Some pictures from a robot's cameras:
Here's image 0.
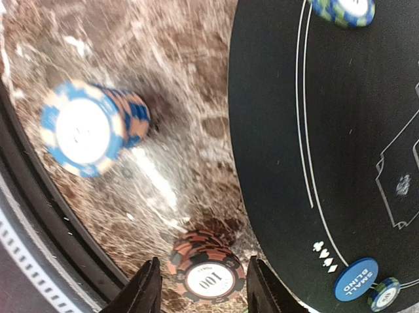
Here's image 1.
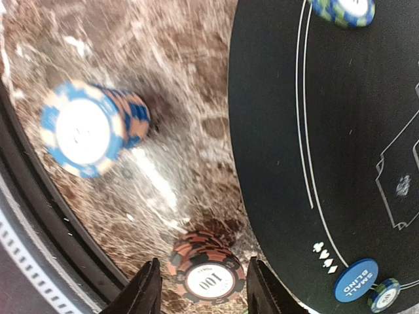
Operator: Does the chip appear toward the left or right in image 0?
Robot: Right
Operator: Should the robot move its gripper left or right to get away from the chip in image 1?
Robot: Left
